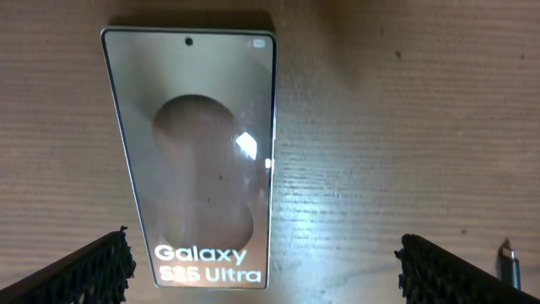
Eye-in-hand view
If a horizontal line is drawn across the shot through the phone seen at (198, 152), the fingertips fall below it.
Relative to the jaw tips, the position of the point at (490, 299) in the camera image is lower.
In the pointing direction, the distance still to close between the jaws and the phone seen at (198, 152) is 2 inches.
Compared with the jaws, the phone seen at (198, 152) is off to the left.
